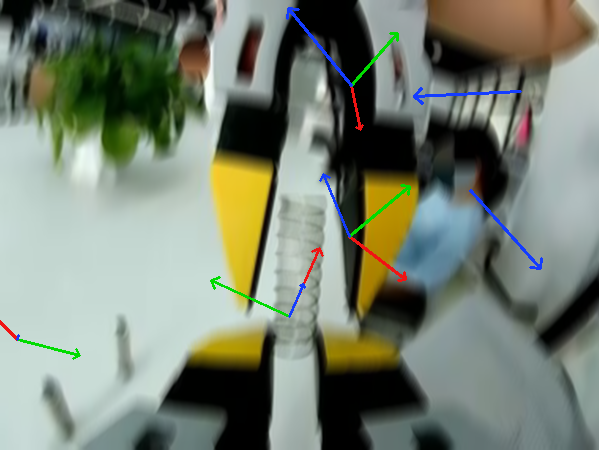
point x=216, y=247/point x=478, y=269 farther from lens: point x=478, y=269
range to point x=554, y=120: 6.5 feet
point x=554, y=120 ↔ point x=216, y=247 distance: 9.0 feet
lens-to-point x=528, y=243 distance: 7.3 feet
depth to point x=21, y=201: 1.4 feet
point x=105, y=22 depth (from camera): 15.4 feet
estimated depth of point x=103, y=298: 1.1 feet
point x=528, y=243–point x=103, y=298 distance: 9.2 feet
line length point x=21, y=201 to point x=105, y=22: 21.5 feet
